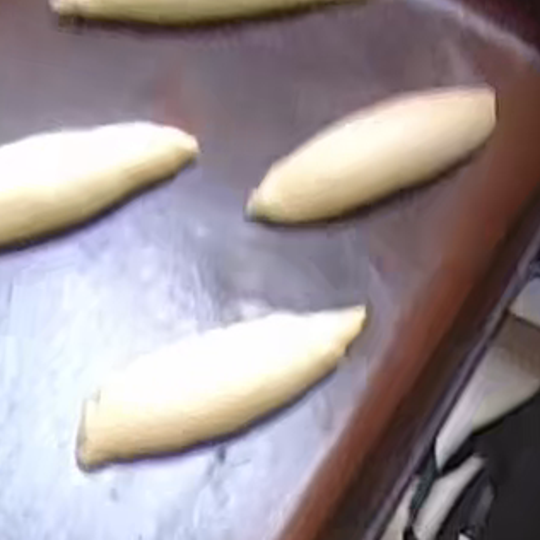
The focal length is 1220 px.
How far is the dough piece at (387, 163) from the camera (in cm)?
55.0
